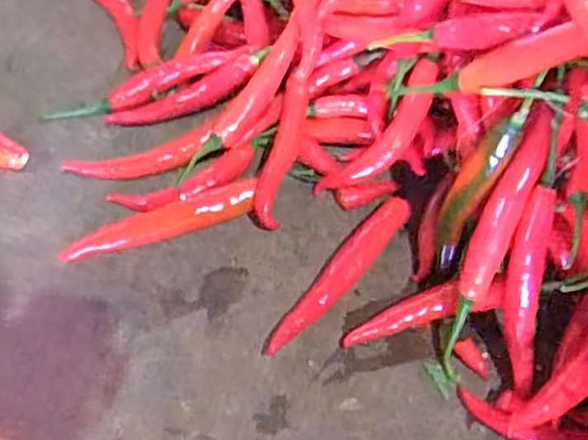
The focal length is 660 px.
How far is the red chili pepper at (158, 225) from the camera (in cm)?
45.7
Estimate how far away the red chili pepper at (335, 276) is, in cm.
43.8
